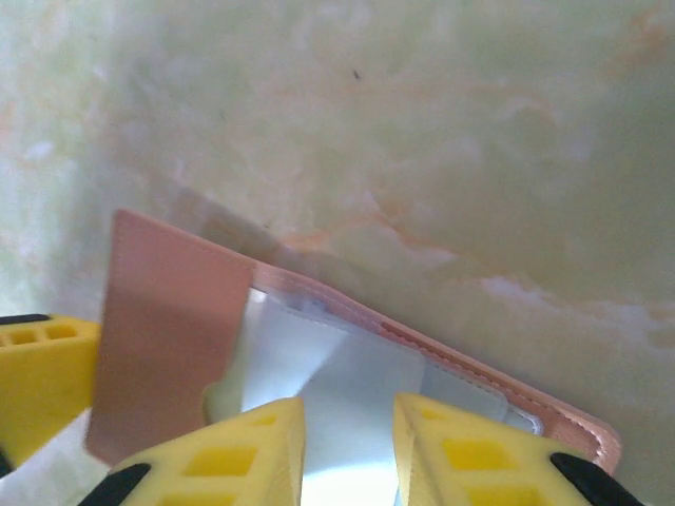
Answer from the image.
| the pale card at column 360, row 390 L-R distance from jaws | 4 millimetres right |
